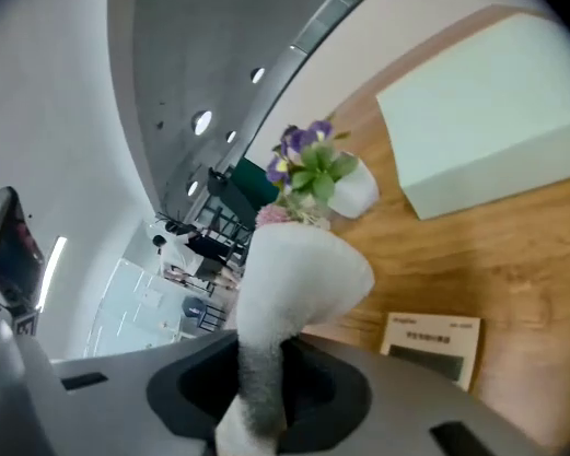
what depth is point (x=139, y=164) at
a: 4.139 m
b: 1.574 m
c: 2.552 m
b: 1.574 m
So how far away from us is point (x=137, y=211) in this picture?
a: 2.667 m
b: 4.005 m
a: 2.667 m
What's the z-distance of point (x=379, y=270) from the camera?
a: 0.274 m
b: 0.104 m
c: 0.443 m
d: 0.169 m
d: 0.169 m
Does the gap between the lens and point (x=342, y=336) exceed 0.08 m?
a: Yes
b: No
a: Yes
Depth to point (x=403, y=259), please.
a: 0.154 m
b: 0.075 m
a: 0.154 m
